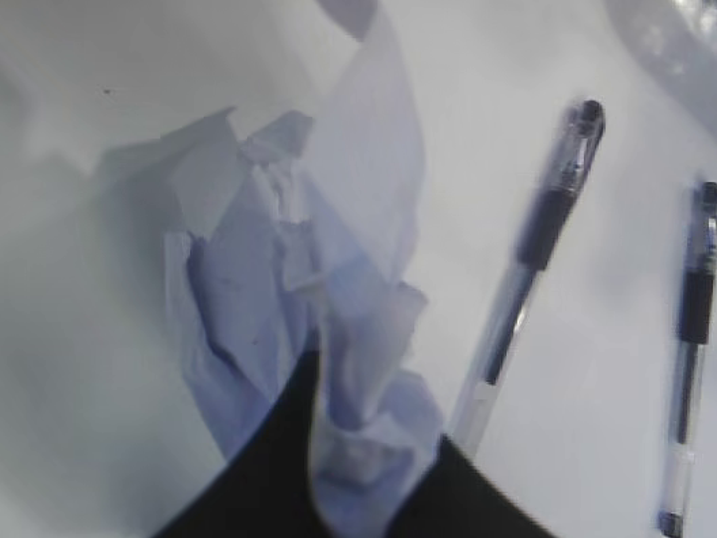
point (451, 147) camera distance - 237 millimetres
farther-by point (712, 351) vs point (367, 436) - 211 millimetres
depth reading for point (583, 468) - 275 millimetres
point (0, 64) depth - 175 millimetres
